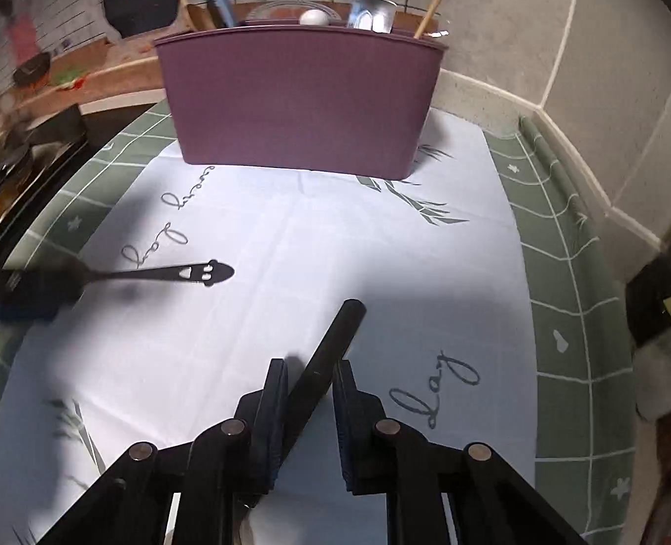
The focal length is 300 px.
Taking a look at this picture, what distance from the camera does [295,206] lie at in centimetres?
18.9

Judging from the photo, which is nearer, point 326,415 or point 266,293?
point 326,415

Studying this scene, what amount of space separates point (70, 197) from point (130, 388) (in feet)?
0.627

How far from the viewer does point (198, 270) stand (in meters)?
0.155

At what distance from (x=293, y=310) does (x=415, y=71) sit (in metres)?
0.155

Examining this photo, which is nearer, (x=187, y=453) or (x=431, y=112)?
(x=187, y=453)

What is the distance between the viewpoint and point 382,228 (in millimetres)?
184

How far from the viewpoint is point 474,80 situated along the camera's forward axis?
280 millimetres

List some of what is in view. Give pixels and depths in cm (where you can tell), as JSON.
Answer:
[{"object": "green checked mat", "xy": [573, 312]}, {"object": "black-handled utensil", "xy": [324, 356], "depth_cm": 13.1}, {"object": "purple utensil holder", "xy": [297, 105], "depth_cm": 17.2}, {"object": "white cloth", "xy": [262, 232], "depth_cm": 17.4}]

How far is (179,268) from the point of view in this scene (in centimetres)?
15.4

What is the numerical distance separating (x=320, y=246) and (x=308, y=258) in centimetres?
1.1

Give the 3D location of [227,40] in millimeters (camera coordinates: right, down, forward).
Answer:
(-60, -141, 133)

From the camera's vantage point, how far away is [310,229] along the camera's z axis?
7.03 inches

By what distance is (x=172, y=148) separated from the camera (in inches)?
8.90

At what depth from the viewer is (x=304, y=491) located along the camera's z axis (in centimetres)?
9.6

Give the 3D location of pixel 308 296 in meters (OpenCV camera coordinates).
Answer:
(-0.014, 0.012, 0.151)

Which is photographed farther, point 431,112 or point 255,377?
point 431,112

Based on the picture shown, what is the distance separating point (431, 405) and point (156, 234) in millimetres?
184
